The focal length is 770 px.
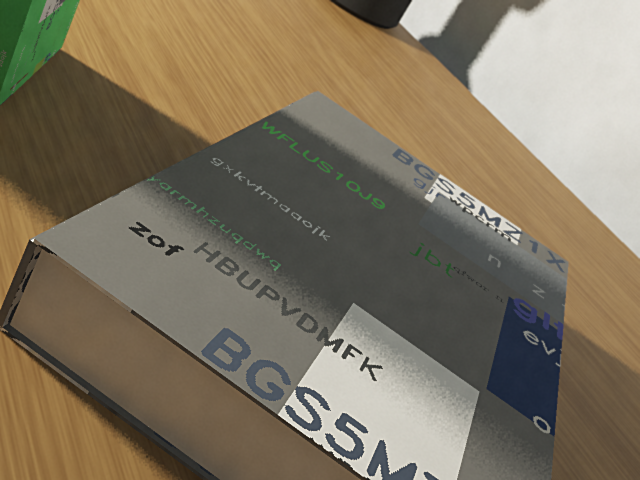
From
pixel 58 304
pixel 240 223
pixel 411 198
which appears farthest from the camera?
pixel 411 198

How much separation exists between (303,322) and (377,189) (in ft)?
0.327

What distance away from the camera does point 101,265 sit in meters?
0.166

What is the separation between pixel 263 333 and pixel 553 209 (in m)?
0.327

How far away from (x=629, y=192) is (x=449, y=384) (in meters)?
0.391

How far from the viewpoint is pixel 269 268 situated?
198 millimetres

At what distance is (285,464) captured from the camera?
0.535 feet

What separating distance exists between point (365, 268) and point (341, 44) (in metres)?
0.318

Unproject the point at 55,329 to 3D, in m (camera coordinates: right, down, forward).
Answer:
(-0.059, 0.020, 0.171)

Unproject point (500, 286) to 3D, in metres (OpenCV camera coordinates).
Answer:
(0.062, 0.016, 0.263)

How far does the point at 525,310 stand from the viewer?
0.258 meters

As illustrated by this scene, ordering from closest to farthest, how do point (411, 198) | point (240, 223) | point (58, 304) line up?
point (58, 304), point (240, 223), point (411, 198)

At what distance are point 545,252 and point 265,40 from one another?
21.0cm

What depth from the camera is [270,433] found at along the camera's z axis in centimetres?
16.2

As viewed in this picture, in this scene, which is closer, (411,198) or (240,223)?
(240,223)

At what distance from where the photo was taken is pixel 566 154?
579mm

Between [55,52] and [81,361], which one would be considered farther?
[55,52]

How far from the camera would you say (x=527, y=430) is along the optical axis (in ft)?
0.657

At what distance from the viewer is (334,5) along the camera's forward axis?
589 mm

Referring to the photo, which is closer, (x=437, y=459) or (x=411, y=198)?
(x=437, y=459)

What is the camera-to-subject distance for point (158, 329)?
159mm

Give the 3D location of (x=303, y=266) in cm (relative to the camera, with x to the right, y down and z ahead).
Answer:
(-0.4, 0.7, 20.8)

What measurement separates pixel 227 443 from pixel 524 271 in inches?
6.15
